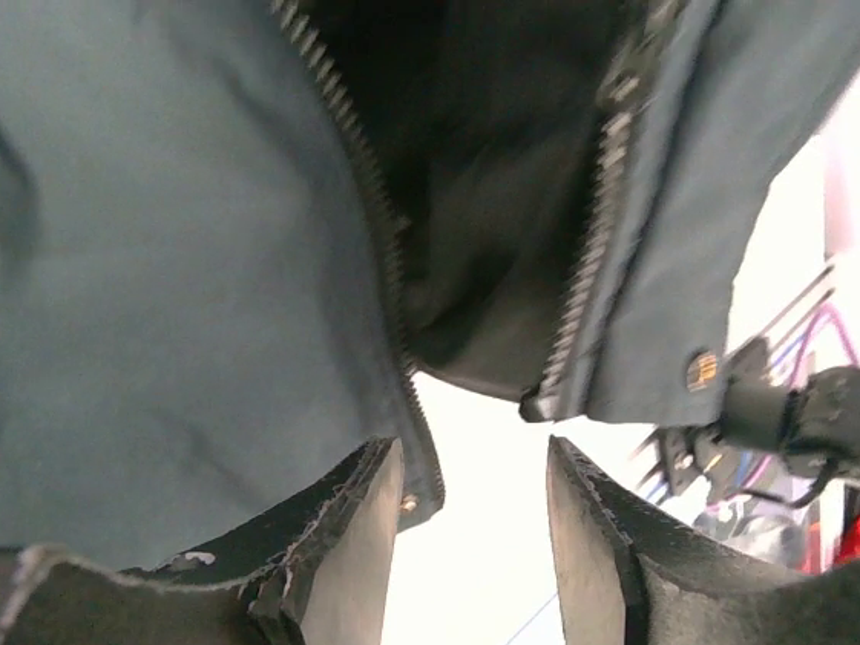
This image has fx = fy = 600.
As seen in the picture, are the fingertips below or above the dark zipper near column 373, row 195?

below

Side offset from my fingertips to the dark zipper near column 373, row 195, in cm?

3 left

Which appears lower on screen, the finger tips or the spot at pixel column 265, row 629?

the spot at pixel column 265, row 629

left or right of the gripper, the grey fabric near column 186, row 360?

left

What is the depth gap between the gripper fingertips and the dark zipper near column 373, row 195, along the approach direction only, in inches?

3

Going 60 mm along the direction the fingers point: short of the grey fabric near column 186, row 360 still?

no

